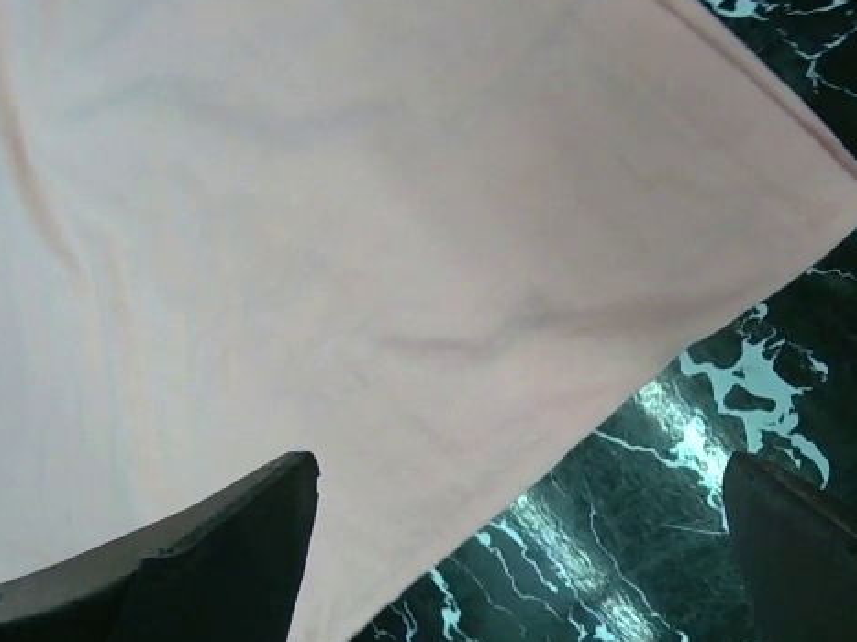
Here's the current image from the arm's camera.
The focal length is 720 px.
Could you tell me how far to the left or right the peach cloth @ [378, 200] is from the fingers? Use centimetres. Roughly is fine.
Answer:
Left by 6 centimetres
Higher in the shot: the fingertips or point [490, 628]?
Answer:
The fingertips
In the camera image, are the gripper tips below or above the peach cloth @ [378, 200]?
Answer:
Below
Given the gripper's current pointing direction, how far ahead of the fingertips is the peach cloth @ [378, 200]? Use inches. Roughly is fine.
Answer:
6 inches
